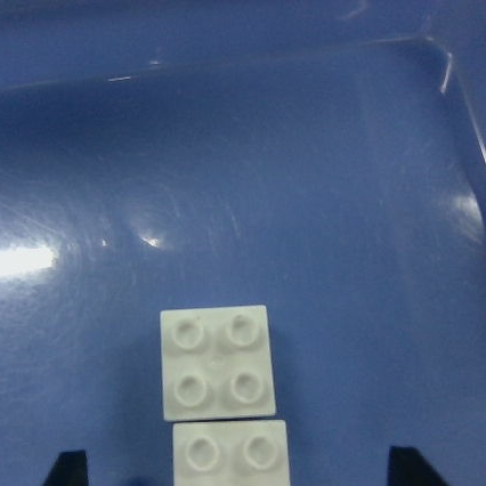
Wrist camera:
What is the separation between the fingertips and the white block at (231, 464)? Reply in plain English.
The distance separating the white block at (231, 464) from the fingertips is 1.3 cm.
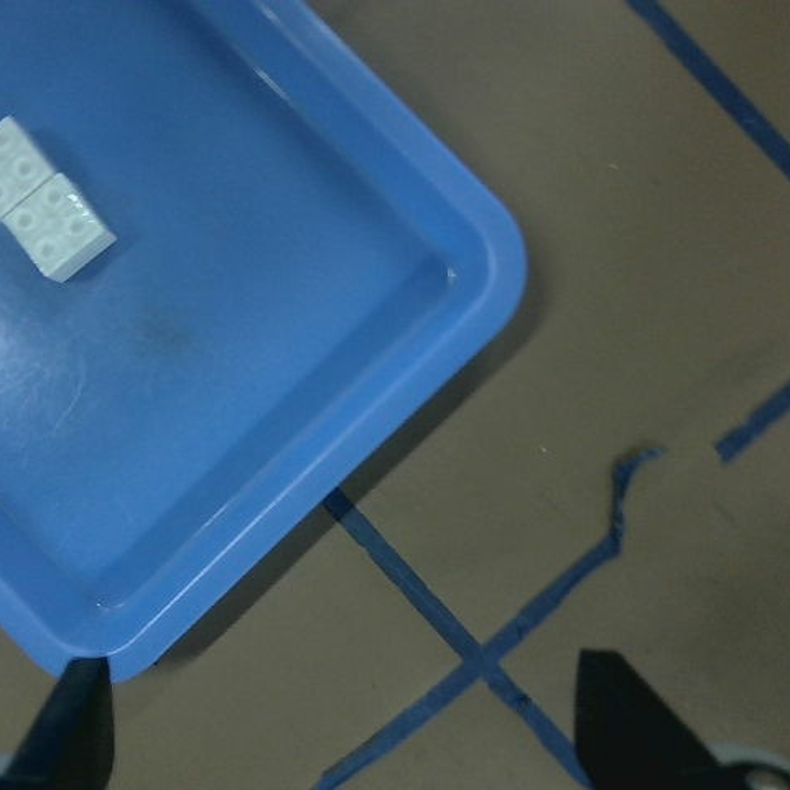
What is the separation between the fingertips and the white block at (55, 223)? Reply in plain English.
The distance separating the white block at (55, 223) from the fingertips is 23.7 cm.
